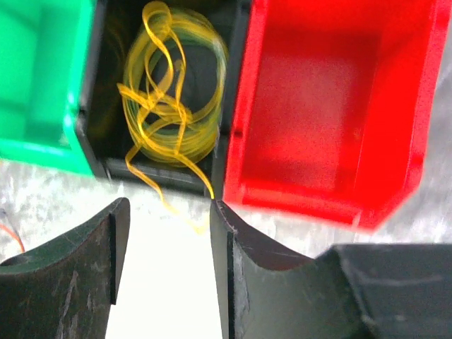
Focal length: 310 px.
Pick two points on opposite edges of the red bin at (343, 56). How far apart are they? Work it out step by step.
Real span ≈ 12.1 cm
Opposite edges: (238, 88), (429, 119)
Apparent span = √((429 - 238)² + (119 - 88)²) = 193 px
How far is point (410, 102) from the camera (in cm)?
20.0
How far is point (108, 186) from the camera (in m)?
0.322
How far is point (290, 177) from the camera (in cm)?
27.9
